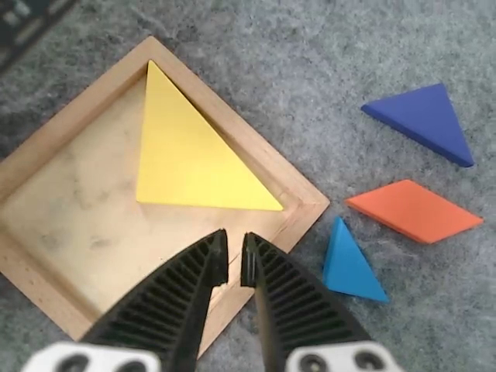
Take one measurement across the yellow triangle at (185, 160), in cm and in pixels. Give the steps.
Real size ~ 4.8 cm
Edge pixels: (140, 201), (217, 133)
Size in pixels = sqrt((217 - 140)**2 + (201 - 133)**2) = 103 px
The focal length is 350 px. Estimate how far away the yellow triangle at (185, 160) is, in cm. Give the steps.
Distance = focal length * real size / size in pixels = 350 * 4.8 / 103 = 16.3 cm
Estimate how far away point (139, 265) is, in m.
0.16
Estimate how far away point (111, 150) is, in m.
0.17
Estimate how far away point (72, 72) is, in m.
0.17
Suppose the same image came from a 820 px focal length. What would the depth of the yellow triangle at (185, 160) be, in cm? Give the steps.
Distance = focal length * real size / size in pixels = 820 * 4.8 / 103 = 38.2 cm
